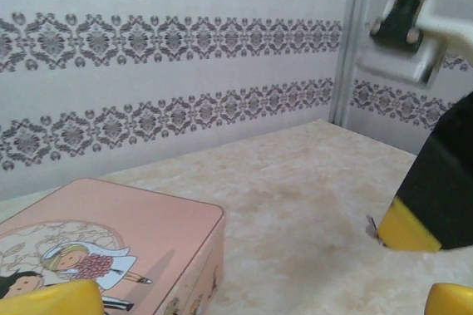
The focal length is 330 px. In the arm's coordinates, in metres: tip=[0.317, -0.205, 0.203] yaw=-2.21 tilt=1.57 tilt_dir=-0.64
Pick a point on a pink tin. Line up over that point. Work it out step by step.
Pink tin: pixel (125, 252)
Spot straight below the gripper: below the image
Gap right in the image ≈ -0.103 m
Gap up in the image ≈ 0.137 m
Image right, in the arm's axes = (cos(yaw), sin(yaw)) = (cos(-2.21), sin(-2.21)) = (-0.597, -0.803)
Image up, in the arm's axes = (-sin(yaw), cos(yaw)) = (0.803, -0.597)
Move = gap right × image right + gap up × image up = -0.103 × (-0.597, -0.803) + 0.137 × (0.803, -0.597) = (0.172, 0.001) m
New position = tip + move = (0.317, -0.205) + (0.172, 0.001) = (0.489, -0.204) m
Length of the move = √(0.172² + 0.001²) = 0.172 m
Lined up to begin with (within 0.02 m)? 0.172 ≥ 0.02, so no
